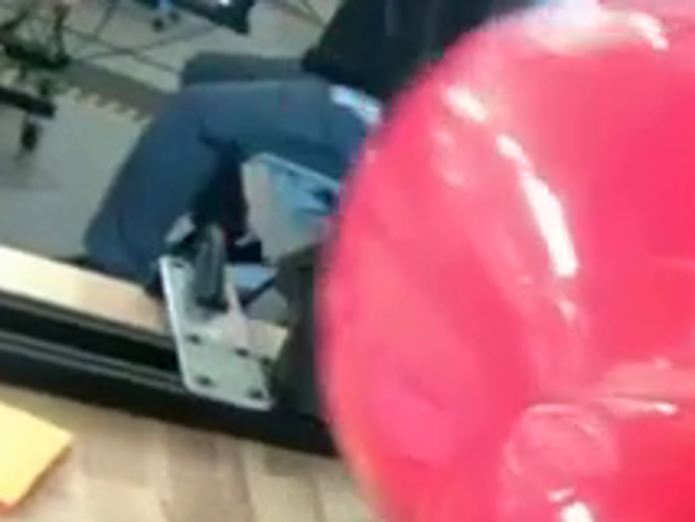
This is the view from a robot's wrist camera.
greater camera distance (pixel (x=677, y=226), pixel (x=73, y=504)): pixel (x=73, y=504)
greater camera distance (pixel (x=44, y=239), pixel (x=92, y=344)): pixel (x=44, y=239)
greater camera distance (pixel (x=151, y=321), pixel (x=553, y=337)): pixel (x=151, y=321)
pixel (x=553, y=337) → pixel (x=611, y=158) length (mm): 22
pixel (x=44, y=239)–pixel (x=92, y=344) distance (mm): 1924
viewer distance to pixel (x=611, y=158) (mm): 119
